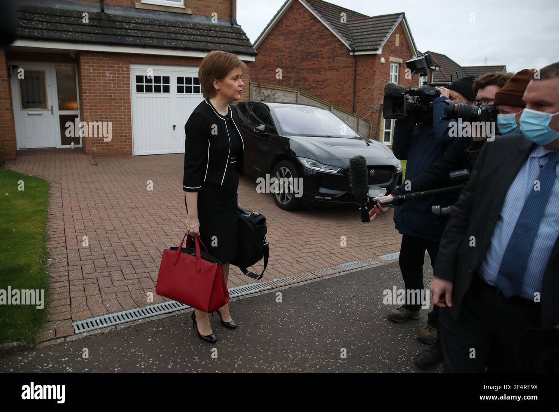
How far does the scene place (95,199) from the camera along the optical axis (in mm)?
7926

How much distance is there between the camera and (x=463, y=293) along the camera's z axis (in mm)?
2209

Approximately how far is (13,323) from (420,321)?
3.53 m

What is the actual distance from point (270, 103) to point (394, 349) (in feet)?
21.5

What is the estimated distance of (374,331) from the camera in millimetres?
3893

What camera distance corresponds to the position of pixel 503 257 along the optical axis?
205cm

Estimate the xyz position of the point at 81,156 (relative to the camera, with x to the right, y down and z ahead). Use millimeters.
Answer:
(-5554, -1393, 12320)

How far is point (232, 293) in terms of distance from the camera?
453 centimetres

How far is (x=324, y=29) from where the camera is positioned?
76.7ft

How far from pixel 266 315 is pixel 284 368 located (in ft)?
2.81

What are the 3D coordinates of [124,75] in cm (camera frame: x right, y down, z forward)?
(-442, -373, 1257)

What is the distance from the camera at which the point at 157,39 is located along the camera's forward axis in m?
12.7

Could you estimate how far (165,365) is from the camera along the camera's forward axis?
10.6 ft

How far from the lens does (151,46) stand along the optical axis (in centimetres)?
1247

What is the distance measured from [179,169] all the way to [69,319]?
785cm

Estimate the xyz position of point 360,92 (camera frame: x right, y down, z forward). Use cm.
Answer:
(418, -584, 2266)

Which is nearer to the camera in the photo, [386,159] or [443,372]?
[443,372]

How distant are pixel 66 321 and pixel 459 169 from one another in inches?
136

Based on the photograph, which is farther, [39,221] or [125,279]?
[39,221]

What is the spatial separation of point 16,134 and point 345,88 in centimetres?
1595
